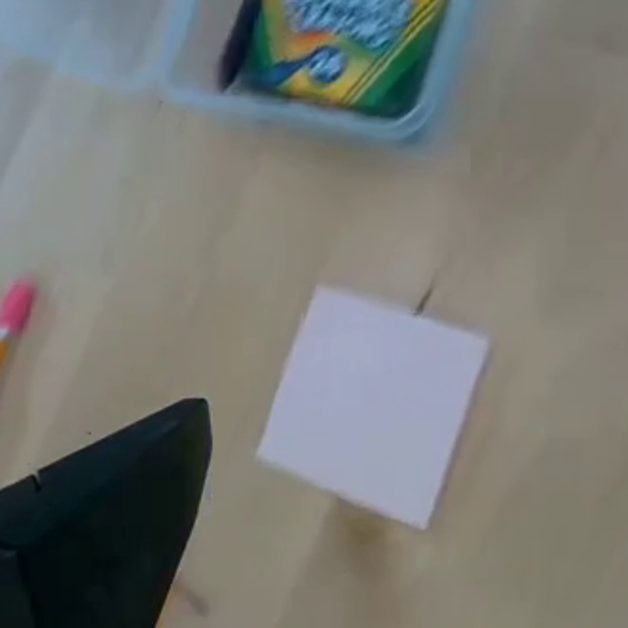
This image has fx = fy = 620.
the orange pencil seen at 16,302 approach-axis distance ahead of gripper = 19.4 centimetres.
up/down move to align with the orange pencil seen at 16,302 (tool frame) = Down 3.7 centimetres.
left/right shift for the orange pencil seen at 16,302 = Left 18.8 centimetres.
